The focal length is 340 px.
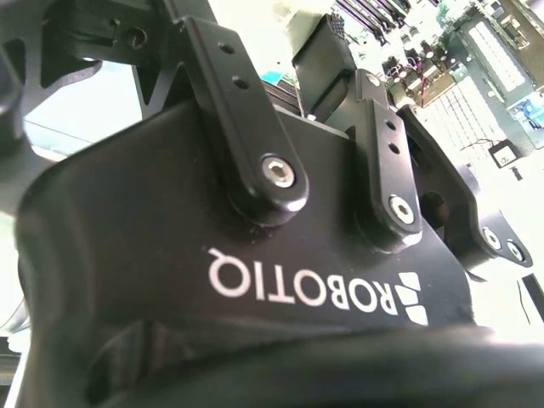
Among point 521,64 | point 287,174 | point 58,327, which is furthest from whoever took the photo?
point 521,64

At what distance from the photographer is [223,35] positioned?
0.098 metres

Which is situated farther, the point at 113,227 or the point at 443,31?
the point at 443,31

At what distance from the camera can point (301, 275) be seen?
0.240ft

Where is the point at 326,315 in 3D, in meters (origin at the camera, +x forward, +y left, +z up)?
(0.070, -0.012, -0.024)

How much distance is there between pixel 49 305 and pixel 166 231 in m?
0.022

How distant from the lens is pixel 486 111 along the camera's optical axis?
289 mm

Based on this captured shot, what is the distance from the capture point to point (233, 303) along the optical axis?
0.207 ft

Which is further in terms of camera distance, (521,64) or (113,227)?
(521,64)

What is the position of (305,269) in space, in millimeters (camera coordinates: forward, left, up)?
(75, -8, -15)

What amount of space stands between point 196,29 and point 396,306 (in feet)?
0.298

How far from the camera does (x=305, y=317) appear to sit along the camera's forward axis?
6.8 cm

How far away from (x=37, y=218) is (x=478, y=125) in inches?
13.15

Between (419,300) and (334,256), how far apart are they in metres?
0.026

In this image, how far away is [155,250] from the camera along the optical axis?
0.203ft

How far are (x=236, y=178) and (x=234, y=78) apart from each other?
32 mm

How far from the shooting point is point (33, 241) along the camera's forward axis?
2.37 inches

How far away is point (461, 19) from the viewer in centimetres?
30.6

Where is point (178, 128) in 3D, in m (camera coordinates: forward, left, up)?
(0.080, 0.022, 0.018)

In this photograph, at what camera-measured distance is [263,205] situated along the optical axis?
0.232 ft

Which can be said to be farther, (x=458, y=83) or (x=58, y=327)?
(x=458, y=83)

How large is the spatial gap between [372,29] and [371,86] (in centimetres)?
20.7

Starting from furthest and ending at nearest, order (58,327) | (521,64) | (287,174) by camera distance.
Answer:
(521,64) → (287,174) → (58,327)
